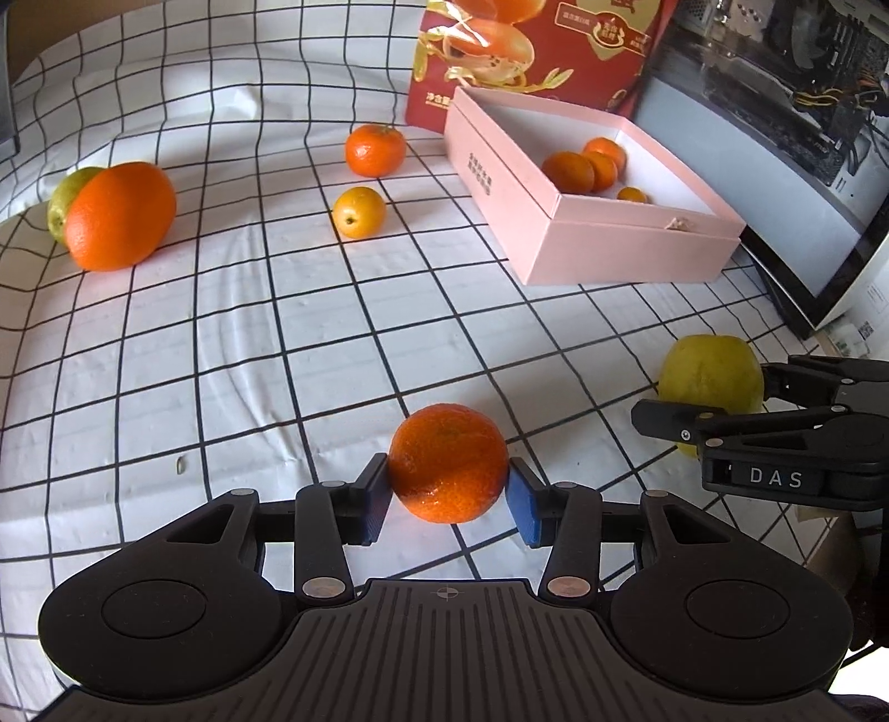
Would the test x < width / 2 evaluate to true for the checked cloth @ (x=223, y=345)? yes
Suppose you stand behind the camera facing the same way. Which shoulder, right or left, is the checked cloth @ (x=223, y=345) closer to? left
